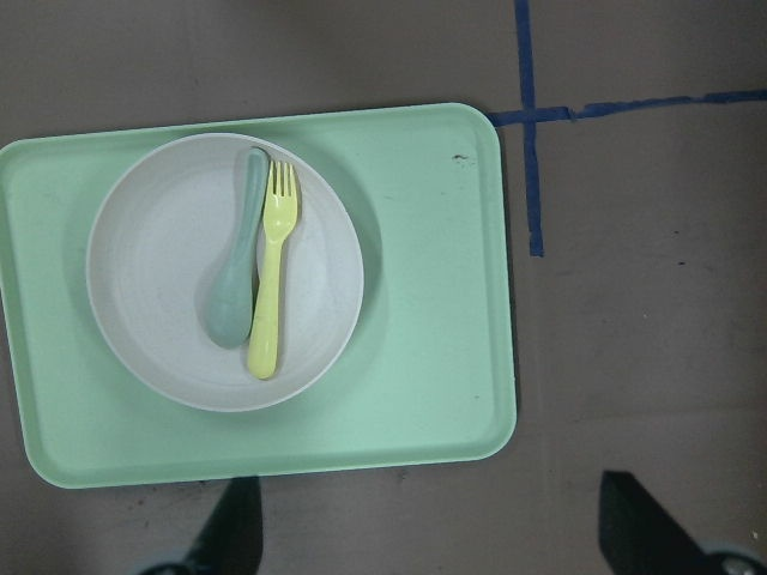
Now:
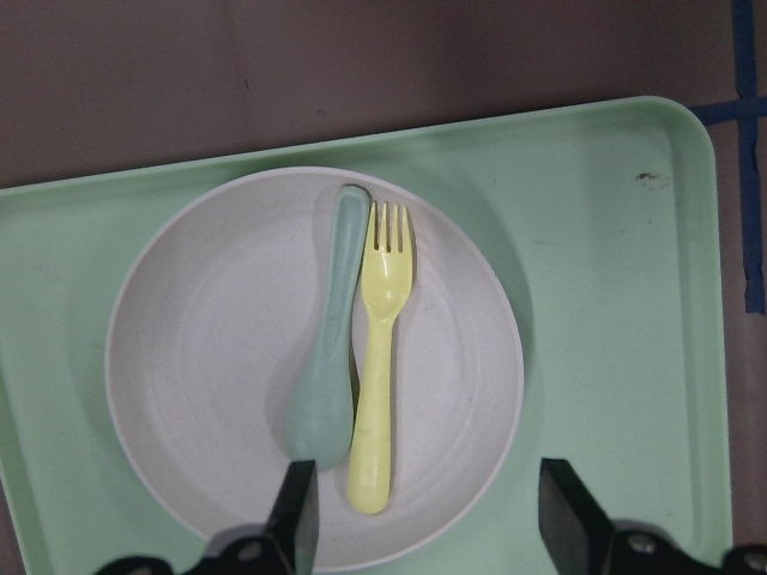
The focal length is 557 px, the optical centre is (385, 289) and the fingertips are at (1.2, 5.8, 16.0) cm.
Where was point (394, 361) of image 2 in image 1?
[284, 271]
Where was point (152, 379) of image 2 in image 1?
[119, 276]
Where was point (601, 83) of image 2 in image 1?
[430, 93]
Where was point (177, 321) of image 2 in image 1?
[138, 236]
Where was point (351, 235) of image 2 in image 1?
[256, 182]
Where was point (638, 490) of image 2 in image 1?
[454, 377]
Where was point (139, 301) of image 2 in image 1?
[112, 218]
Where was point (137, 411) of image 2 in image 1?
[106, 295]
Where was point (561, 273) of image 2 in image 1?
[401, 220]
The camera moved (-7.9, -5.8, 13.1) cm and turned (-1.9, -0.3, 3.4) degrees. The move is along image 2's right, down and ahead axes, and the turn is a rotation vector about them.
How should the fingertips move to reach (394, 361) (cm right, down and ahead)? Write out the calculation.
Same point in image 1: (284, 271)
Lens distortion: small
With the camera's turn undone = (284, 271) rotated by (1.9, 0.3, -3.4) degrees = (285, 258)
Shift in x = 285 - 394 = -109 px
Pixels from centre = 285 - 385 = -100 px
Depth = (focal length * move right - pixels from centre * move ahead) / shift = (557 * (-7.9) - (-100) * 13.1) / (-109) = (-4400.3 - (-1310)) / (-109) = -3090.3 / (-109) = 28.4 cm
Right of the camera = (x - centre x) * depth / focal length = (394 - 385) * 28.4 / 557 = 0.5 cm
Down from the camera = (y - centre y) * depth / focal length = (361 - 289) * 28.4 / 557 = 3.7 cm
Offset = (right, down, depth) - fingertips = (0.5, 3.7, 28.4) - (1.2, 5.8, 16.0) = (-0.7, -2.1, 12.4) cm
Is that point where the fingertips would close? no
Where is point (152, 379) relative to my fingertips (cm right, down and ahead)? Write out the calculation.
Same point in image 1: (119, 276)
Lens distortion: small
With the camera's turn undone = (119, 276) rotated by (1.9, 0.3, -3.4) degrees = (121, 273)
Shift in y = 273 - 379 = -106 px
Pixels from centre = 273 - 289 = -16 px
Depth = (focal length * move down - pixels from centre * move ahead) / shift = (557 * (-5.8) - (-16) * 13.1) / (-106) = (-3230.6 - (-209.6)) / (-106) = -3021 / (-106) = 28.5 cm
Right of the camera = (x - centre x) * depth / focal length = (152 - 385) * 28.5 / 557 = -11.9 cm
Down from the camera = (y - centre y) * depth / focal length = (379 - 289) * 28.5 / 557 = 4.6 cm
Offset = (right, down, depth) - fingertips = (-11.9, 4.6, 28.5) - (1.2, 5.8, 16.0) = (-13.1, -1.2, 12.5) cm
Is that point where the fingertips would close? no
